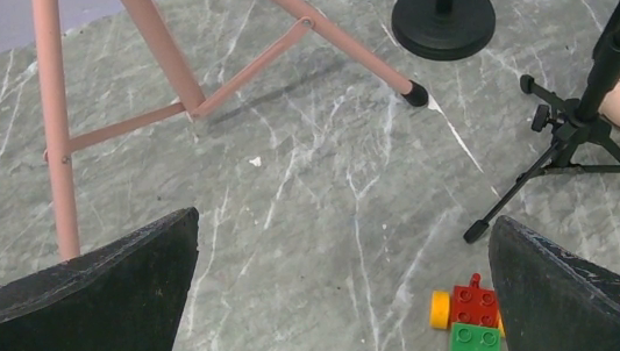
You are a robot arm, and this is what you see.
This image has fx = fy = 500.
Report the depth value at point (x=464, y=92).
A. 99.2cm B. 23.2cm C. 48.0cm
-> C. 48.0cm
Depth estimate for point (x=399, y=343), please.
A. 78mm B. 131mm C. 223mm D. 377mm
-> D. 377mm
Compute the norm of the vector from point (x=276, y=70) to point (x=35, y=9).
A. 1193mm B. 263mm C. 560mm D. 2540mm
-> B. 263mm
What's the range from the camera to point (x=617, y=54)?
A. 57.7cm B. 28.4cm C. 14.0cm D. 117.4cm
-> B. 28.4cm
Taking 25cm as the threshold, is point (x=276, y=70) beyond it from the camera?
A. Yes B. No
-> A. Yes
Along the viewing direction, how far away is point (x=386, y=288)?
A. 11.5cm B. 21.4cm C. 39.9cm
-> C. 39.9cm
